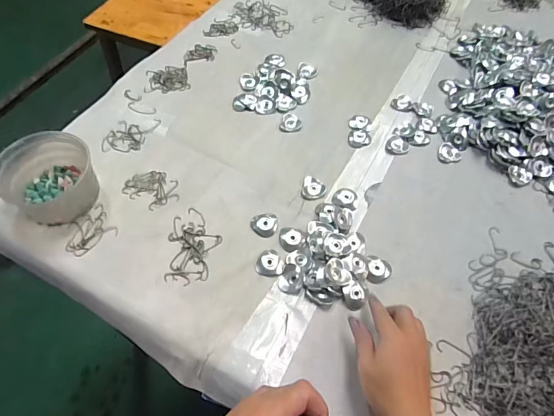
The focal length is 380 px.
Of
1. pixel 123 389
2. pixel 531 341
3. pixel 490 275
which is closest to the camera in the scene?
pixel 531 341

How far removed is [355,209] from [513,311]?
234 millimetres

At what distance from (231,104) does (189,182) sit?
0.177 meters

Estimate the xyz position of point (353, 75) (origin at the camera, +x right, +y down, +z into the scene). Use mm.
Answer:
(140, -243, 698)

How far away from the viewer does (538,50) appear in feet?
2.446

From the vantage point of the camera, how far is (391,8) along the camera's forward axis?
79.8 centimetres

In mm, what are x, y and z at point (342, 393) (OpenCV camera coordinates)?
(72, 204, 420)

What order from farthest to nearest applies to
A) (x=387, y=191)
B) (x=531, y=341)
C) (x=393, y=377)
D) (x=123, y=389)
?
(x=123, y=389), (x=387, y=191), (x=531, y=341), (x=393, y=377)

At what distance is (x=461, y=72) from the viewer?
721mm

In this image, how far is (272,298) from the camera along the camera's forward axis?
47.1 cm

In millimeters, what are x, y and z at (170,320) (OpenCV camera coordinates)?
(-125, 132, 449)

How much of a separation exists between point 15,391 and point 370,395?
1.189 m

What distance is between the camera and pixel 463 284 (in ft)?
1.625

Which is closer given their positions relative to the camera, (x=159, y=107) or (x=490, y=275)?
(x=490, y=275)

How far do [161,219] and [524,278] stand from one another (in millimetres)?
490

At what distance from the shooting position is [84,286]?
1.567ft

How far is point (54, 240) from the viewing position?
19.50 inches

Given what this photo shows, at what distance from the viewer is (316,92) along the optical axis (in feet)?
2.199

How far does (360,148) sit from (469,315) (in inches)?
11.29

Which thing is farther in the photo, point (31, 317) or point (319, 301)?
point (31, 317)

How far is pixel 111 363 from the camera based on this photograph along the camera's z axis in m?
1.151

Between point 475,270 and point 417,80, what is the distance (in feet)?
1.226
